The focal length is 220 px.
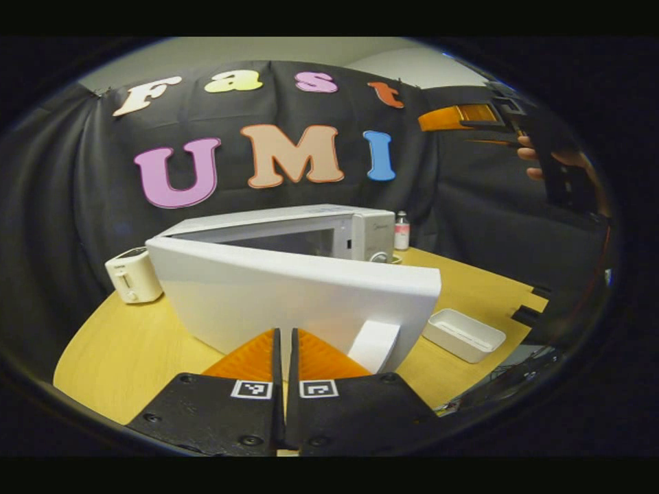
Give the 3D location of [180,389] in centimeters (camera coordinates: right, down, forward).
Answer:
(-5.3, 6.2, 5.1)

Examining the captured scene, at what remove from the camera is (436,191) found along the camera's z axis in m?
0.890

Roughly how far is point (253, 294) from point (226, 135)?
2.306 feet

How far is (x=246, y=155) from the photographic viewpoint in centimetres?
64.7

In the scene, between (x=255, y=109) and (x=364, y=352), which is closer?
(x=364, y=352)

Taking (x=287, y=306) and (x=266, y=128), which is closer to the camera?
(x=287, y=306)

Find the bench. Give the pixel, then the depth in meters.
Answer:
(122, 350), 0.229 meters

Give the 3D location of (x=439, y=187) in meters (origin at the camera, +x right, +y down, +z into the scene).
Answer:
(0.516, -0.303, 0.881)

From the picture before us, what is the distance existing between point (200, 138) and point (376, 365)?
799 mm

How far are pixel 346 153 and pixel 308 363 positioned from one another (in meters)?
0.853

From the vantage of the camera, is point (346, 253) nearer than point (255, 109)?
Yes

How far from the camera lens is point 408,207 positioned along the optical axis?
2.921ft

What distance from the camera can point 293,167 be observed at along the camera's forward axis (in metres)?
0.730

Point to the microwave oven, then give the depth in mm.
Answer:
(287, 230), 336 mm

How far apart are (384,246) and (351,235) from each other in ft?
0.222

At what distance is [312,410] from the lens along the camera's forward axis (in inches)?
2.16

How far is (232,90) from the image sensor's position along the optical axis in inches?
21.88

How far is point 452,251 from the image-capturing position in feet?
3.037

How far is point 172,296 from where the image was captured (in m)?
0.245
